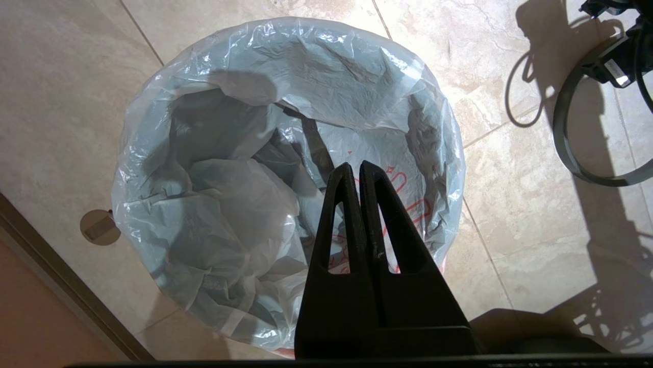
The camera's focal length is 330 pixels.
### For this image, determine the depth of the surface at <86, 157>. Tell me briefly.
About 48.8 centimetres from the camera.

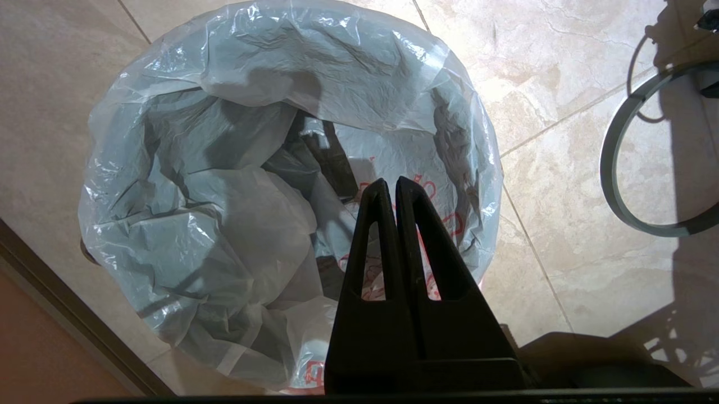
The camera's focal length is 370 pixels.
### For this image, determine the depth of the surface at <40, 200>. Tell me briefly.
About 48.7 centimetres from the camera.

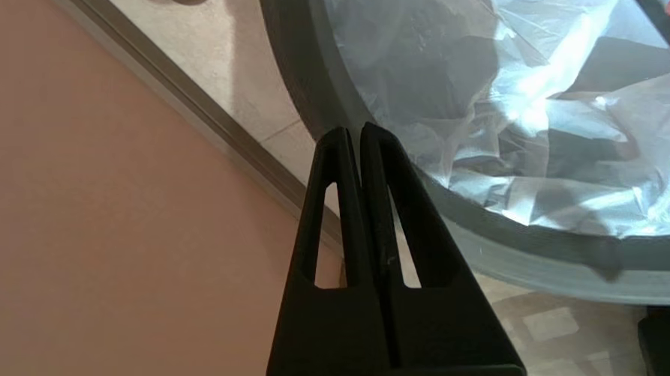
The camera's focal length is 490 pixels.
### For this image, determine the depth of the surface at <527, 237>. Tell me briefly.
About 20.4 centimetres from the camera.

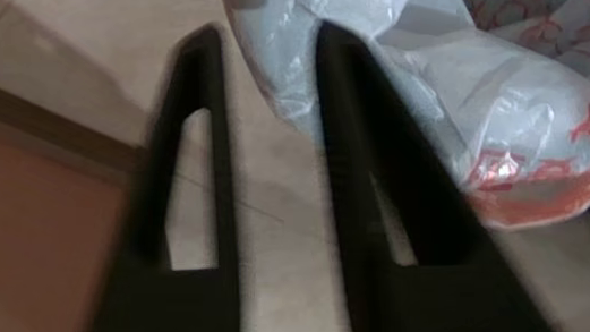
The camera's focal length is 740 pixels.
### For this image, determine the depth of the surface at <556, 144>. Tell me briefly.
About 31.4 centimetres from the camera.

